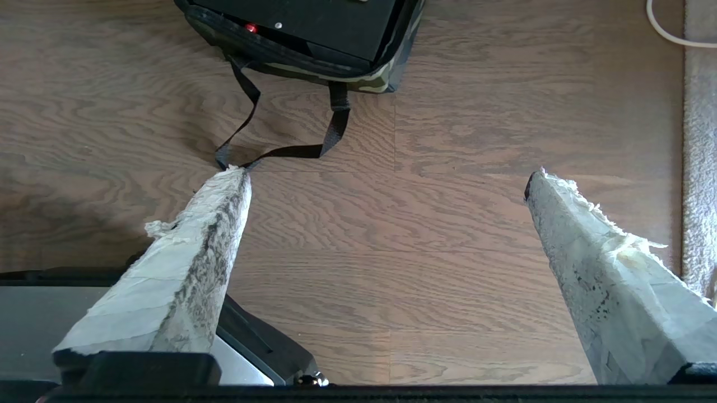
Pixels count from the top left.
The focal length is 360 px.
### At which pixel can you see a black webbing shoulder strap, and how far away, in centimetres?
292,150, 59 cm

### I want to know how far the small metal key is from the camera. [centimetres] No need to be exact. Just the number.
No small metal key in view.

